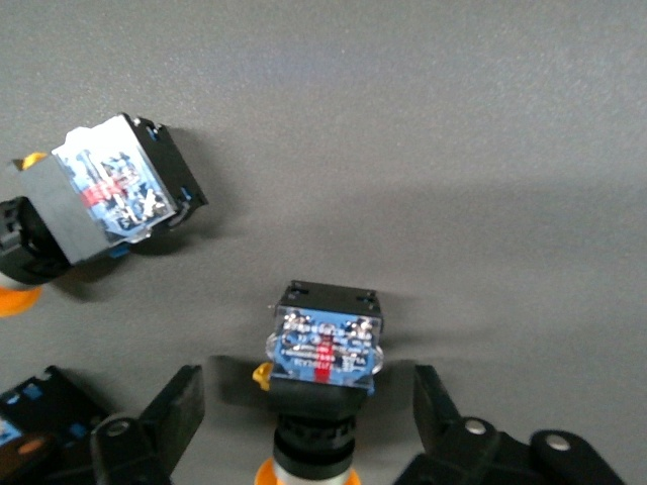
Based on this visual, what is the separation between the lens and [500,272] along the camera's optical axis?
144 millimetres

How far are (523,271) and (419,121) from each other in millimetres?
67

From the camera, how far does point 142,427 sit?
0.11 m

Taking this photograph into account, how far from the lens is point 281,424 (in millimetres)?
133

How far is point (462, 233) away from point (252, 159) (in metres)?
0.08

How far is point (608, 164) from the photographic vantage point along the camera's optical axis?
13.5 centimetres

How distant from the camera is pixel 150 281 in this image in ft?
0.49

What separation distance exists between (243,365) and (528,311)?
0.11m

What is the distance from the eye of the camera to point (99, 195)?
0.12 meters

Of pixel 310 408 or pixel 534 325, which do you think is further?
pixel 534 325

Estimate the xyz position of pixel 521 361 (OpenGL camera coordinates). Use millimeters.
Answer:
(75, -45, -150)

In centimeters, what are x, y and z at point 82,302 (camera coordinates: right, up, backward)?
(-9.6, -2.3, -15.2)

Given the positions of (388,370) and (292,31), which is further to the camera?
(388,370)

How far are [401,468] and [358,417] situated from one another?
3.0 cm

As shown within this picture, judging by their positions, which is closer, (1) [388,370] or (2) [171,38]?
(2) [171,38]

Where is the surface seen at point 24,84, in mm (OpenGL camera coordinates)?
(-106, 56, -137)

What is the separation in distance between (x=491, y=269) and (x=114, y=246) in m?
0.13

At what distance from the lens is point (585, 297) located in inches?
5.70

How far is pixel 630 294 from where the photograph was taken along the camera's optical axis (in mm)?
144

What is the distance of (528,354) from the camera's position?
0.15 m

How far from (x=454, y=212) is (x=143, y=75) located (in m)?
0.12
